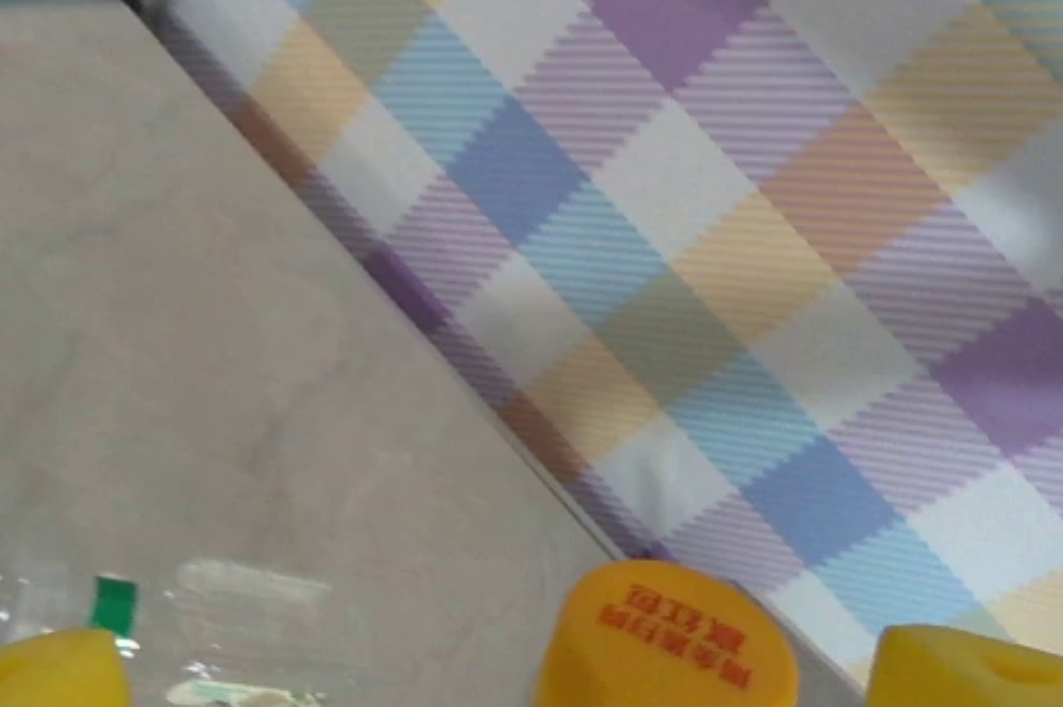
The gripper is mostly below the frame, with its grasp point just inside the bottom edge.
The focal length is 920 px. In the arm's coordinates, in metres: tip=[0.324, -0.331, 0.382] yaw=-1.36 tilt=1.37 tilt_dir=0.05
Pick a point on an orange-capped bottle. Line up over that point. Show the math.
Orange-capped bottle: pixel (664, 668)
Where the gripper would land: below the picture
Gap right in the picture: about 0.021 m
Gap up in the picture: about 0.006 m
Picture right, in the arm's axes = (cos(yaw), sin(yaw)) = (cos(-1.36), sin(-1.36)) = (0.209, -0.978)
Picture up, in the arm's axes = (-sin(yaw), cos(yaw)) = (0.978, 0.209)
Move = gap right * picture right + gap up * picture up = 0.021 * (0.209, -0.978) + 0.006 * (0.978, 0.209) = (0.010, -0.019) m
Target = tip + move = (0.324, -0.331) + (0.010, -0.019) = (0.334, -0.350) m
Length of the move = sqrt(0.010^2 + (-0.019)^2) = 0.021 m
Lined up to begin with (within 0.02 m)? 0.021 >= 0.02, so no
